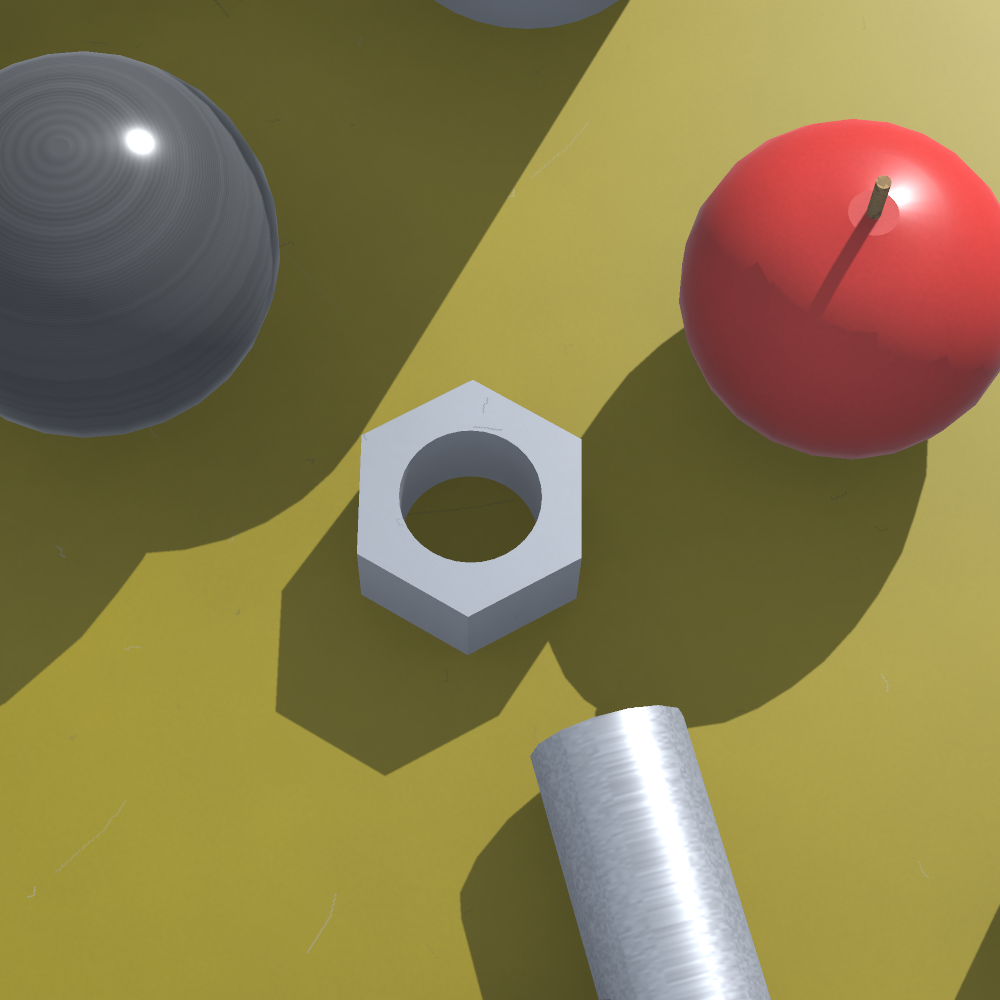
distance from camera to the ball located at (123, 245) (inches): 15.3
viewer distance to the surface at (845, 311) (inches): 15.7
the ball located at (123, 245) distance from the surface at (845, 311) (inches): 4.7
